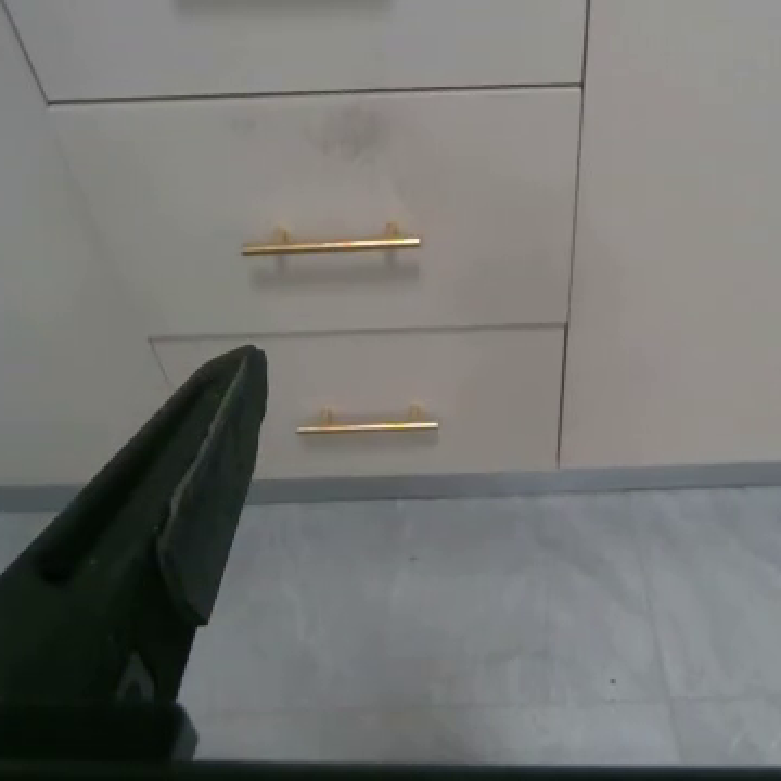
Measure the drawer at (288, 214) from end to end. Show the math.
Physical size ≈ 40.7 cm
Edges: (96, 222), (573, 204)
Size in the image = √((573 - 96)² + (222 - 204)²) = 477 px
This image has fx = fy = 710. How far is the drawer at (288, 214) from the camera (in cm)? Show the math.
Depth = focal length · physical size / size in the image = 710 · 40.7 / 477 = 60.6 cm
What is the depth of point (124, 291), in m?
0.66
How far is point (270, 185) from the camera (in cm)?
58.2
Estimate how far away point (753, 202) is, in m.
0.62
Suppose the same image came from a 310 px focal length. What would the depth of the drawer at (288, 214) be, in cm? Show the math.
Depth = focal length · physical size / size in the image = 310 · 40.7 / 477 = 26.5 cm
